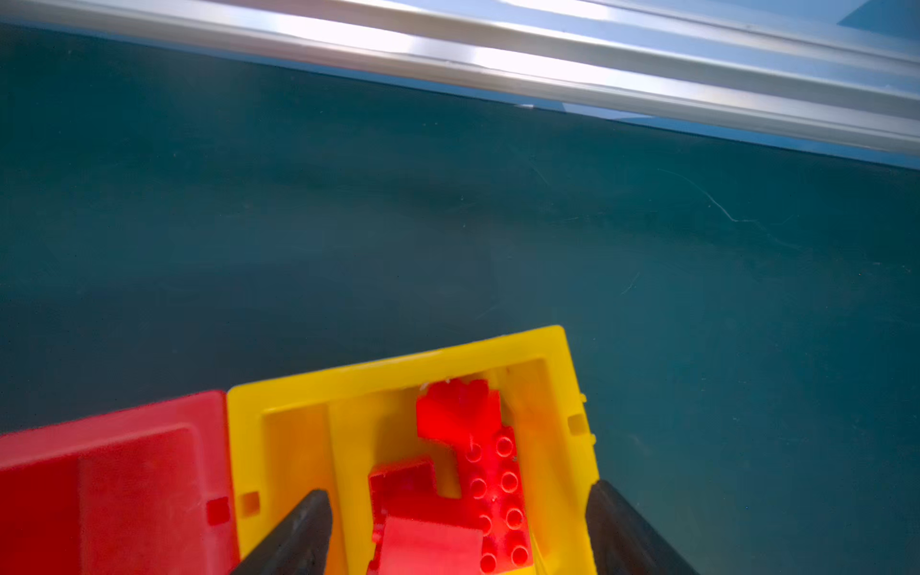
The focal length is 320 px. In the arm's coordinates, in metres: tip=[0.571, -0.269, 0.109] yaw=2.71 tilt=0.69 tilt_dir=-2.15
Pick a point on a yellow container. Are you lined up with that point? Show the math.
Yellow container: at (398, 368)
Spot straight below the gripper: (434, 439)
Gap right in the picture ≈ -0.017 m
Gap up in the picture ≈ 0.033 m
Picture right, in the arm's axes = (cos(yaw), sin(yaw)) = (cos(2.71), sin(2.71)) = (-0.908, 0.418)
Picture up, in the arm's axes = (-sin(yaw), cos(yaw)) = (-0.418, -0.908)
Move = gap right × picture right + gap up × picture up = -0.017 × (-0.908, 0.418) + 0.033 × (-0.418, -0.908) = (0.002, -0.037) m
Goal = tip + move = (0.571, -0.269) + (0.002, -0.037) = (0.573, -0.306) m
Length of the move = √(0.002² + (-0.037)²) = 0.037 m
Lined up (within 0.02 m)? 0.037 ≥ 0.02, so no
